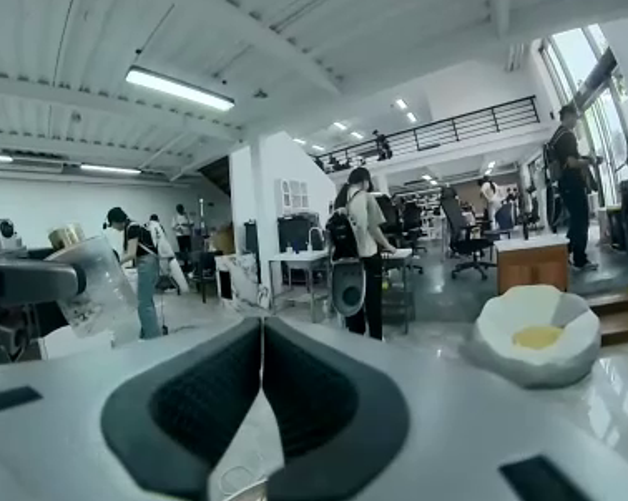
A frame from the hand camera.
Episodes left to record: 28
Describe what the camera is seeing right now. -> A wide view of a bright, white-walled workspace with several people standing around, desks and office chairs, an upper level with a railing, and dark gripper fingers in the foreground.
Please report the distance between the lens and the spot at pixel column 240, row 160. Give it in metres. Answer in JSON. -> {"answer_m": 4.23}
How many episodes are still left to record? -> There are 28 episodes left to record.
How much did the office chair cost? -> Can't tell from a photo.
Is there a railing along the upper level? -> Yes, a dark railing runs along the upper level.
0.09 m: is the container at column 95, row 281 farther than that from the camera? Answer in JSON. -> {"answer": true}
